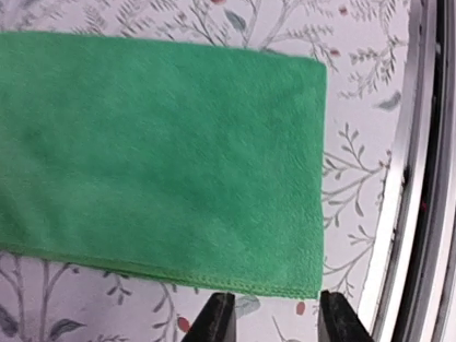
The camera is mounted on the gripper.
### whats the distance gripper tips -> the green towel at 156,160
14.2 centimeters.

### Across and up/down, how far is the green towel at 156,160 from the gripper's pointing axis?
7.2 centimeters left and 2.6 centimeters down.

